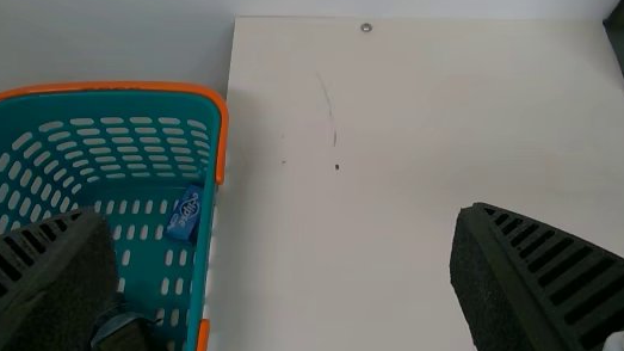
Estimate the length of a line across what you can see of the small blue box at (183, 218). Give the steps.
Real size: about 7.6 cm
Opposite edges: (178, 239), (193, 185)
Size in pixels = sqrt((193 - 178)^2 + (239 - 185)^2) = 56 px
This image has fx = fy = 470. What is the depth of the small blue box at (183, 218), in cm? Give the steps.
Depth = focal length * real size / size in pixels = 470 * 7.6 / 56 = 63.8 cm
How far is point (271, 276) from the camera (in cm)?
45.2
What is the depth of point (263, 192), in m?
0.494
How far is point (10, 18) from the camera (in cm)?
60.4
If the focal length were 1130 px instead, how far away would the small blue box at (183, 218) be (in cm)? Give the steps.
Depth = focal length * real size / size in pixels = 1130 * 7.6 / 56 = 153.4 cm
